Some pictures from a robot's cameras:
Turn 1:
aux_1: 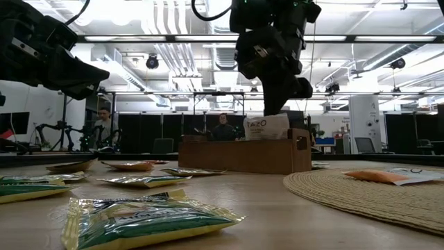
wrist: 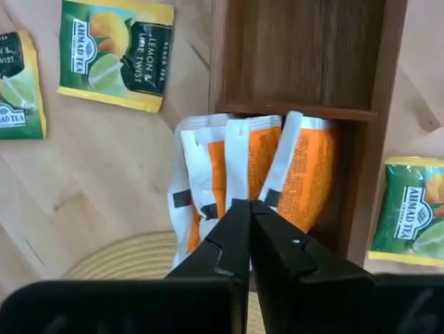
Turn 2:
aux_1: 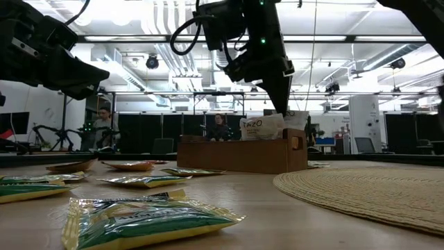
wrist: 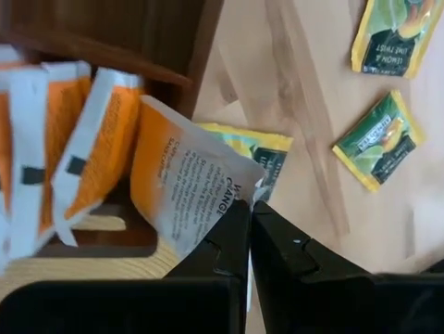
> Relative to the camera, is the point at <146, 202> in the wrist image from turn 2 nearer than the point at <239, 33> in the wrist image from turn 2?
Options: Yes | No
Yes
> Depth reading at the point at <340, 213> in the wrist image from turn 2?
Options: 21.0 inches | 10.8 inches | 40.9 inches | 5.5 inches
10.8 inches
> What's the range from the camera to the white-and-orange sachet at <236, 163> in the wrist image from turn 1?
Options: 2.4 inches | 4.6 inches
4.6 inches
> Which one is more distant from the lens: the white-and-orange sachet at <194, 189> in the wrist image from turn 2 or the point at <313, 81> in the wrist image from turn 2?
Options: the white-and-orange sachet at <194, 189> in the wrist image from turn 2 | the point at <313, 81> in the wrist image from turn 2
the point at <313, 81> in the wrist image from turn 2
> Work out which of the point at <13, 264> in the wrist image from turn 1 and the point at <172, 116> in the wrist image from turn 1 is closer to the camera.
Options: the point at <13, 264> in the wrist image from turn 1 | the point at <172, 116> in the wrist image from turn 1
the point at <172, 116> in the wrist image from turn 1
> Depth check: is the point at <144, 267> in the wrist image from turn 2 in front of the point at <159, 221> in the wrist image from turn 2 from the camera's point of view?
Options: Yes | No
No
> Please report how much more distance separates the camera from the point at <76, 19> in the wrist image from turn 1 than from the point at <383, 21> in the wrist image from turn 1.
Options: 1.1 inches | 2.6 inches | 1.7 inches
1.7 inches
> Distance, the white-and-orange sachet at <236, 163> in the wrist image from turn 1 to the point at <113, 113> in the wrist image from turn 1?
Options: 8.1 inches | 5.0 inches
5.0 inches
